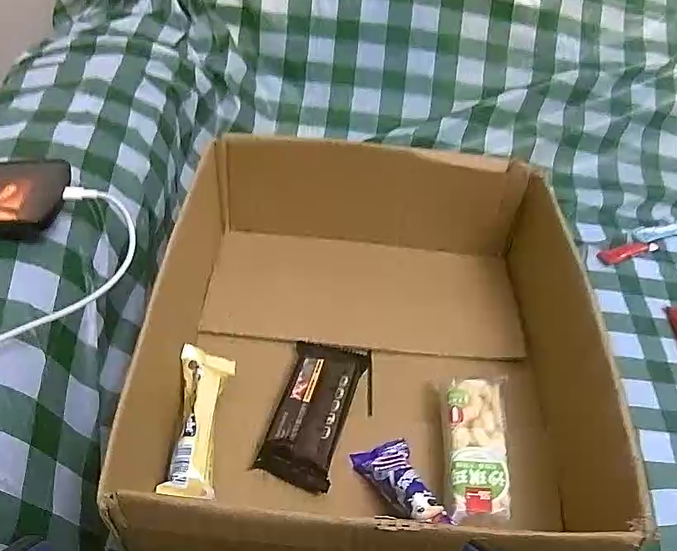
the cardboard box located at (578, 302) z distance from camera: 413 millimeters
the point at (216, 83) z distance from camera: 697 millimeters
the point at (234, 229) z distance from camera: 571 millimeters
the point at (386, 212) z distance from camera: 558 millimeters
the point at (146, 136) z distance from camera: 536 millimeters
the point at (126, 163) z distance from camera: 489 millimeters
